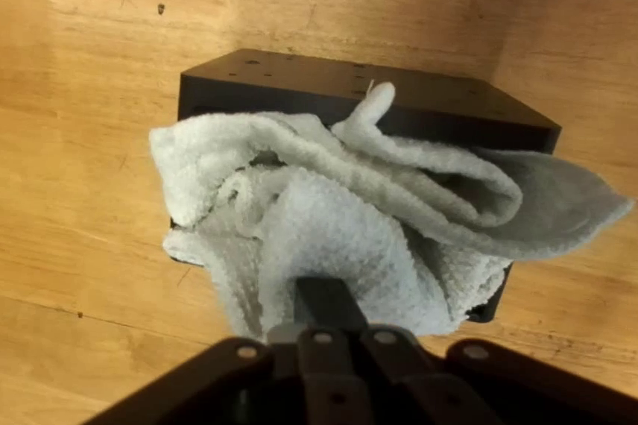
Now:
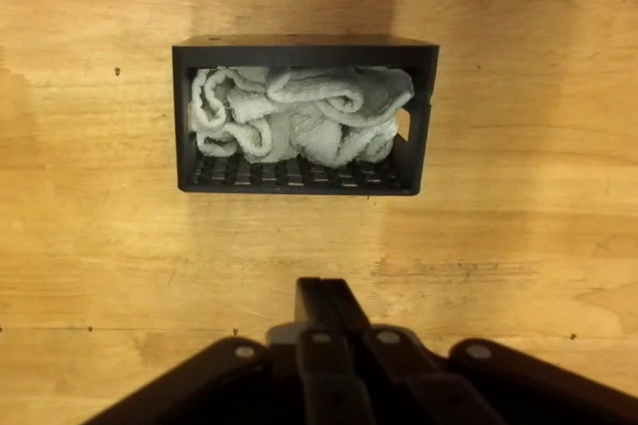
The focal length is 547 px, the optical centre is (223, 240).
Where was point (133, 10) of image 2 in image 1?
out of view
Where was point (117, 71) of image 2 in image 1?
[160, 9]
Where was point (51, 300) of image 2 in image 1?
[40, 272]
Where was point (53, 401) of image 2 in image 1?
[27, 385]
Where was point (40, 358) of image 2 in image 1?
[20, 334]
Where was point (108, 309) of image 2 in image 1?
[104, 297]
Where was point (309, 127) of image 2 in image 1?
moved
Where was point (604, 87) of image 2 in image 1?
out of view
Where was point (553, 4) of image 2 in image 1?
out of view
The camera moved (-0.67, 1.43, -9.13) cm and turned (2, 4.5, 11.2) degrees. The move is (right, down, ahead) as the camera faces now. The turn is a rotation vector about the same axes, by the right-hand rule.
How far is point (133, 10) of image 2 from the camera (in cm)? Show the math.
Match in image 1: out of view, so can't triangulate
Depth by eye ≈ 39.8 cm
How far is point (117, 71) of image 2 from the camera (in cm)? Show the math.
Match in image 1: (160, 9)
Lens distortion: small
With the camera's turn undone = (160, 9) rotated by (-2, -4.5, -11.2) degrees = (75, 48)
Parallax in x = 75 − 117 = -42 px
Pixels from centre = 75 − 223 = -148 px
Depth = (focal length × move right − pixels from centre × move ahead) / parallax = (547 × (-0.67) − (-148) × (-9.13)) / (-42) = (-366.49 − 1351.24) / (-42) = -1717.73 / (-42) = 40.9 cm
